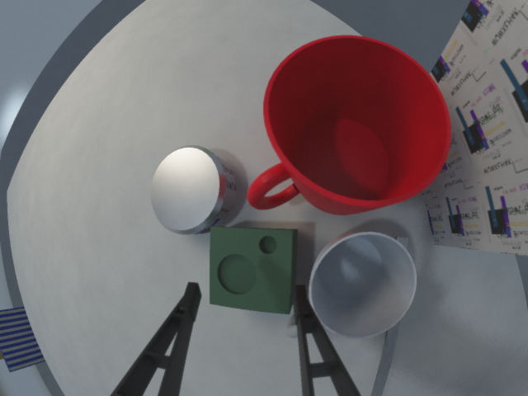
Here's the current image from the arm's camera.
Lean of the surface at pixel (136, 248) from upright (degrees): 90 degrees
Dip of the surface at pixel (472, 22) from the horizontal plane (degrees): 90 degrees
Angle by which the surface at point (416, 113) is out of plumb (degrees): 0 degrees
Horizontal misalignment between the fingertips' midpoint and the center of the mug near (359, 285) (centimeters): 6.7 cm
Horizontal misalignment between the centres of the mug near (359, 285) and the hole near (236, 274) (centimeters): 9.2 cm
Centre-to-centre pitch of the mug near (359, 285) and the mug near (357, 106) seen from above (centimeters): 9.7 cm
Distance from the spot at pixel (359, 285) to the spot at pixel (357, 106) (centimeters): 15.8 cm
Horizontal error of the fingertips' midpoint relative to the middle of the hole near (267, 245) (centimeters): 2.0 cm
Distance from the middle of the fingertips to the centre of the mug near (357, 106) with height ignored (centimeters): 10.9 cm
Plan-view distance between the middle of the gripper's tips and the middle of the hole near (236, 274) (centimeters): 2.5 cm
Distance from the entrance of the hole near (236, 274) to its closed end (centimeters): 0.4 cm
